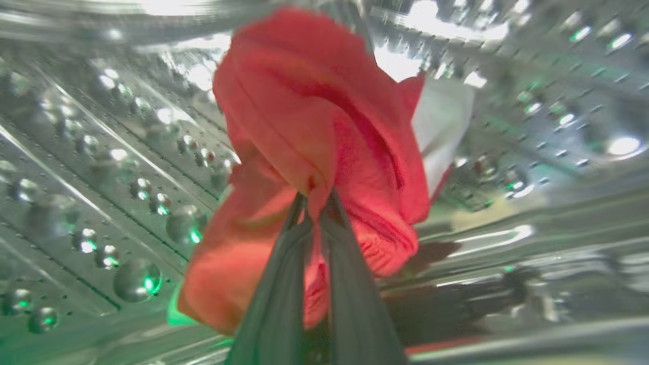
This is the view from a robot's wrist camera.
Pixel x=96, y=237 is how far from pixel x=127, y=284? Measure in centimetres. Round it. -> 4 cm
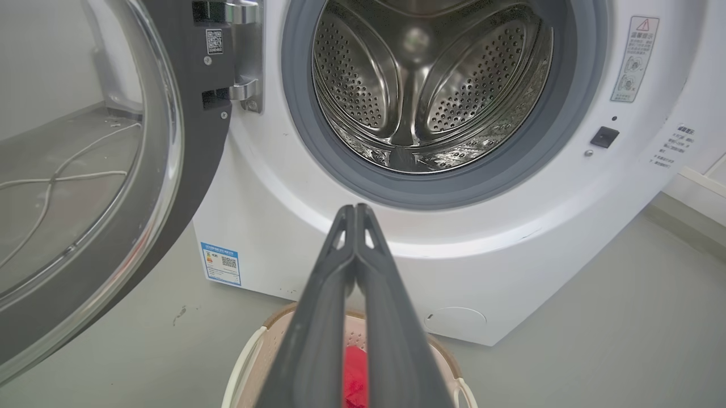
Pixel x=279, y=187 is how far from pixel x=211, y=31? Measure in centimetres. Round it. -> 21 cm
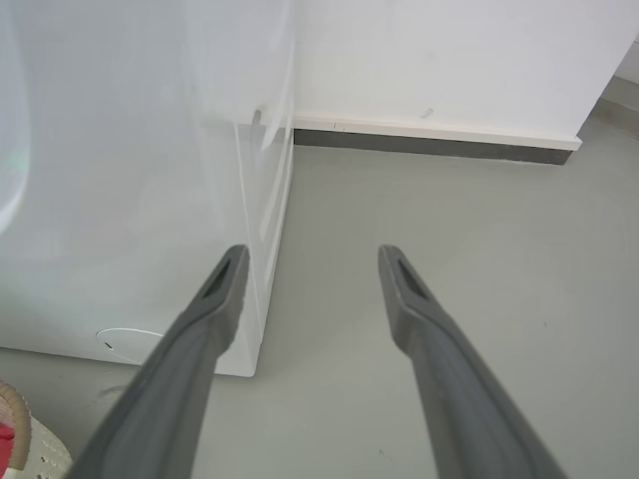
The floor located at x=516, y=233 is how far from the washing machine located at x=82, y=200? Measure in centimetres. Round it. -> 72 cm
